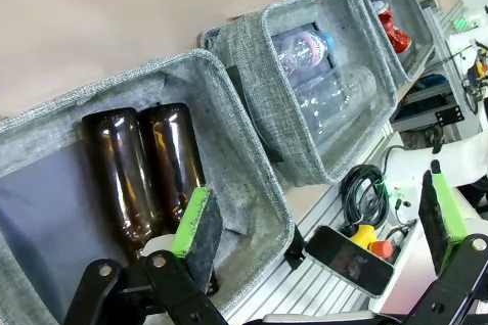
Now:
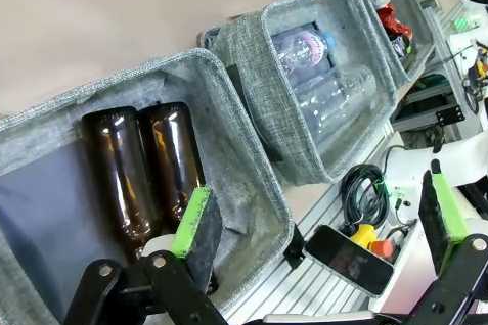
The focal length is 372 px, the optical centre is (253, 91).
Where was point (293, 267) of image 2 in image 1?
[293, 267]
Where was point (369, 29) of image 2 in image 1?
[369, 29]
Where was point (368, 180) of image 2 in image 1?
[368, 180]
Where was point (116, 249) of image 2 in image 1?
[116, 250]
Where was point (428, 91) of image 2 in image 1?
[427, 91]
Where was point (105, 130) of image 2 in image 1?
[106, 131]
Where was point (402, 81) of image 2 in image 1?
[402, 81]
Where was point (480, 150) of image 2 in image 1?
[479, 150]
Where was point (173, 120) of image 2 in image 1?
[173, 121]
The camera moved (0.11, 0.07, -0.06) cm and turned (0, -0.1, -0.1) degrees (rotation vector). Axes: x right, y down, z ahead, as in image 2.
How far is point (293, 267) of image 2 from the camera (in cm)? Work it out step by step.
Match in image 1: (293, 267)
Lens distortion: too large to triangulate
Depth by eye ≈ 63.5 cm
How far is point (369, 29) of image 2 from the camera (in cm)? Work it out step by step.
Match in image 1: (369, 29)
Lens distortion: too large to triangulate
Depth by eye ≈ 59.6 cm
